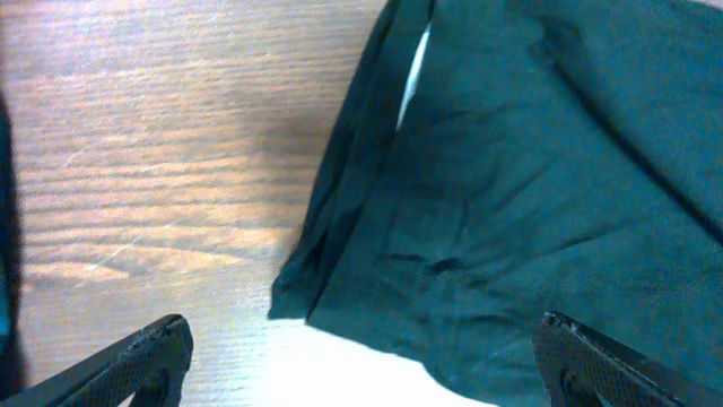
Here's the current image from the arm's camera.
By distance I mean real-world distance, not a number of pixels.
Straight-line distance, the spot at pixel [608, 358] to the spot at pixel [575, 109]? Tell me briefly.
Roughly 0.224 metres in a straight line.

Give me the depth of the spot at pixel [608, 358]. Tell me briefly.
Somewhere near 0.070 metres.

Camera-to-spot at pixel [588, 320] range? Answer in a sentence.
The camera is 0.229 metres from the spot at pixel [588, 320].

